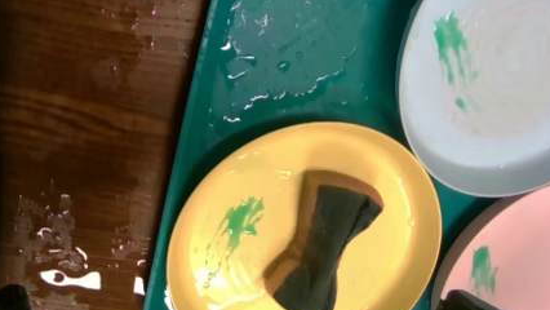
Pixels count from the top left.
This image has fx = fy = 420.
<question>Say the depth of the point at (251, 23). I need it in centimeters. Number only.</question>
<answer>24.1</answer>
<question>What distance separates the point at (220, 119) from the camera in centimeters? Number only.</question>
<answer>25.3</answer>
<question>Tell which is farther away: the point at (496, 289) or the point at (305, 147).</question>
<answer>point at (496, 289)</answer>
<question>which one closer to camera, the point at (515, 252) or the point at (27, 133)?</question>
<answer>point at (27, 133)</answer>
<question>distance from the point at (5, 280) to the point at (515, 252) in centimeters? Number only.</question>
<answer>37.7</answer>
